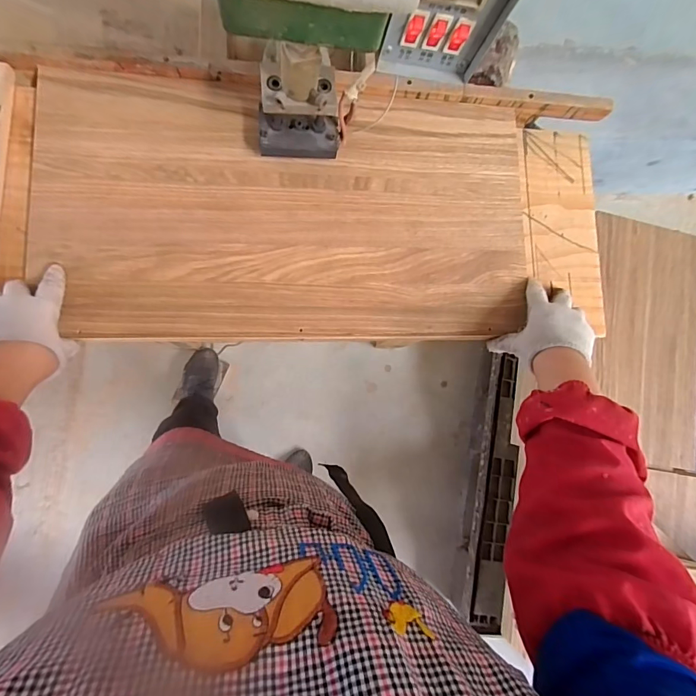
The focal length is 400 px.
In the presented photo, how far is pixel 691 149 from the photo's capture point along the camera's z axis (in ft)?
4.120

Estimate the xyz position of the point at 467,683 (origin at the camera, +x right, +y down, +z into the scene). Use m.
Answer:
(0.062, 0.175, 0.207)

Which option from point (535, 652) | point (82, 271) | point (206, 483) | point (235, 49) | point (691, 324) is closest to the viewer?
point (535, 652)

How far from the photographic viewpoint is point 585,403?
0.380m

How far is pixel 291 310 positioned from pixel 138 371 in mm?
937

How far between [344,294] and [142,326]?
0.811 ft

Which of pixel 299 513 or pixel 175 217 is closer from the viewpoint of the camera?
pixel 299 513

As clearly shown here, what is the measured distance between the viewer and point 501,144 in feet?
1.868

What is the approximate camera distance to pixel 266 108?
1.407 ft

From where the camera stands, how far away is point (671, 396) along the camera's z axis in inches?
40.00

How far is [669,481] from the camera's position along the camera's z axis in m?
1.036

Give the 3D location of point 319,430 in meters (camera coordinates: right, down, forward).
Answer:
(-0.093, 0.272, 1.303)

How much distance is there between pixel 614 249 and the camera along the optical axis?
1.030m

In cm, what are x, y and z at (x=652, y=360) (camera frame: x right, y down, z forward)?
(78.2, 3.3, 101.9)

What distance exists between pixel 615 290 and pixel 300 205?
91.7 centimetres

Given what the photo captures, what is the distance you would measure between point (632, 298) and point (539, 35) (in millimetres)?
869

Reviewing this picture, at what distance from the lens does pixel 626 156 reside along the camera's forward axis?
127.4 centimetres

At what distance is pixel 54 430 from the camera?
1168 mm

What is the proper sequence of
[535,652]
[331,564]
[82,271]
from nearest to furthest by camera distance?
[331,564] < [535,652] < [82,271]

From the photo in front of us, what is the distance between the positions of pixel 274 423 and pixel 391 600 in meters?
1.073

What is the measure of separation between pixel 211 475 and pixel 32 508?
1074 mm

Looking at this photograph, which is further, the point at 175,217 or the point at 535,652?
the point at 175,217

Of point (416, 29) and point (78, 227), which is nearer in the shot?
point (416, 29)
